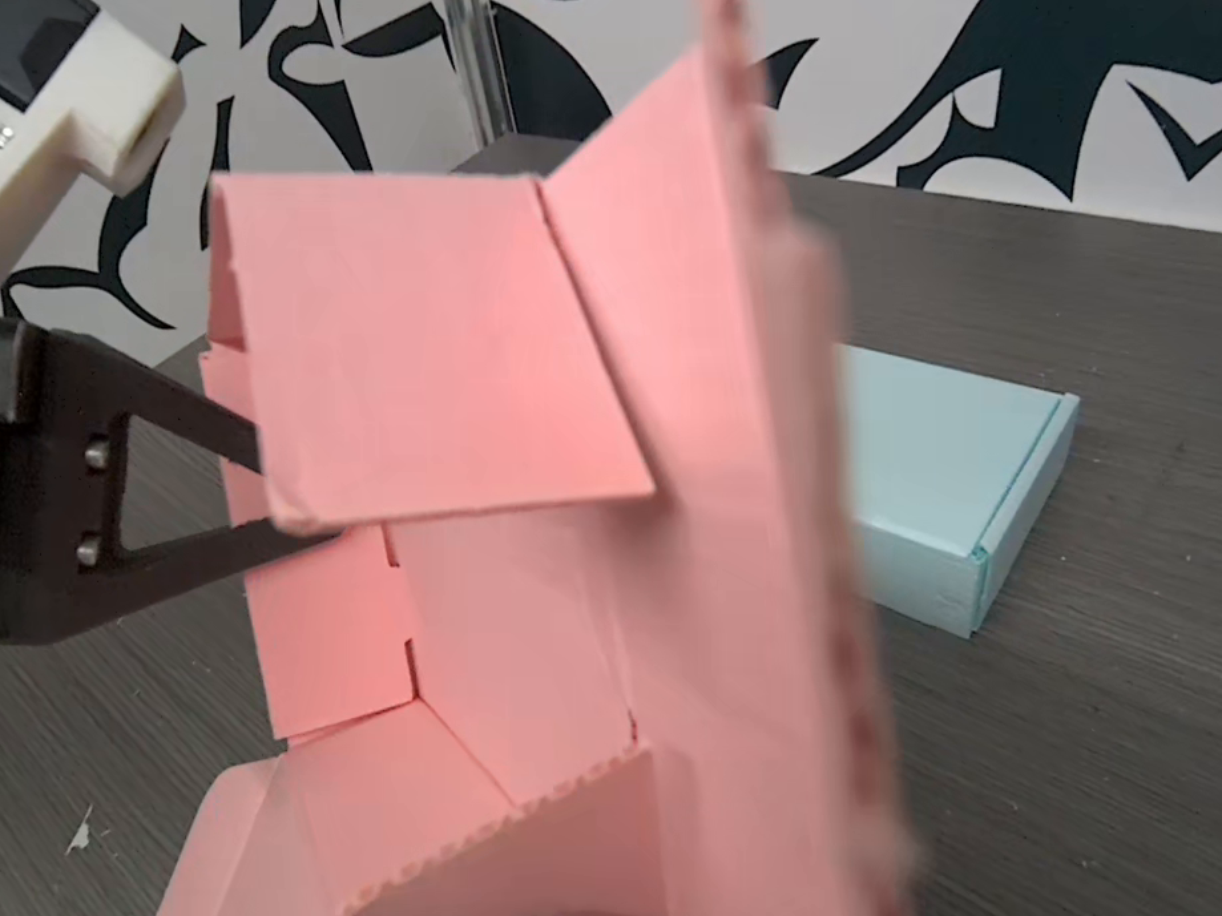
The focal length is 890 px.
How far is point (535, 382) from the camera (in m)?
0.09
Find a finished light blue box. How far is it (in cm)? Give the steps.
Location: (955, 438)
Edges: (909, 616), (963, 372)
Size in pixels = sqrt((963 - 909)**2 + (616 - 372)**2) = 250 px
Physical size ~ 10.9 cm
Distance = focal length * physical size / size in pixels = 890 * 10.9 / 250 = 38.8 cm
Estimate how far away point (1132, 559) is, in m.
0.36
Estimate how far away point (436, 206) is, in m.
0.10
